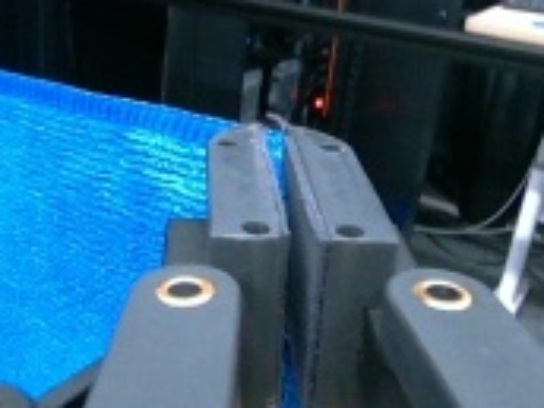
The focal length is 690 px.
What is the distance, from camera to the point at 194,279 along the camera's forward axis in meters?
0.073

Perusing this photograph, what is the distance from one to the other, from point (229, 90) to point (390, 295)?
1.591 metres

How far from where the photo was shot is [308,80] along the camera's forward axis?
2.094 metres

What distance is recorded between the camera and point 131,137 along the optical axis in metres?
0.142

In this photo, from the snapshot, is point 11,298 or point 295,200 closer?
point 295,200

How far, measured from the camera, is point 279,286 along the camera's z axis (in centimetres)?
8.2

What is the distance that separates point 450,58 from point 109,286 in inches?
39.16

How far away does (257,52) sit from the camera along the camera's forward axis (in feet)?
6.104

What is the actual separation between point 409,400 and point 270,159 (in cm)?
4.8

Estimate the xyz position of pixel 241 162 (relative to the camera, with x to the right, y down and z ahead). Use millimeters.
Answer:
(-5, -6, 100)

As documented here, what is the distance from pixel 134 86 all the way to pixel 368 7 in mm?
779

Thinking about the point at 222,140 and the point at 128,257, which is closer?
the point at 222,140

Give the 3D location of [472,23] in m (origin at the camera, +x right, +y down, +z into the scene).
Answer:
(0.340, -0.310, 1.187)

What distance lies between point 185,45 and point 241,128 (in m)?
1.436

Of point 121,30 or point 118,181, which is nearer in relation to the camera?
point 118,181

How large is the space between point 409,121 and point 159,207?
1593 mm

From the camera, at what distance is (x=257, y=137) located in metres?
0.113

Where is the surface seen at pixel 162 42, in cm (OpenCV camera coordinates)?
(-24.4, -35.9, 149.6)

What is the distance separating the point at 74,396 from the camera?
0.066 metres

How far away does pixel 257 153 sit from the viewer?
0.103 m

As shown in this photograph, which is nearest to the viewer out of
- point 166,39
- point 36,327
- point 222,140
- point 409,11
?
point 222,140

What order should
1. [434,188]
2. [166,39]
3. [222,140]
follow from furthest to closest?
[434,188] > [166,39] > [222,140]

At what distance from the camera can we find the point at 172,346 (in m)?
0.063
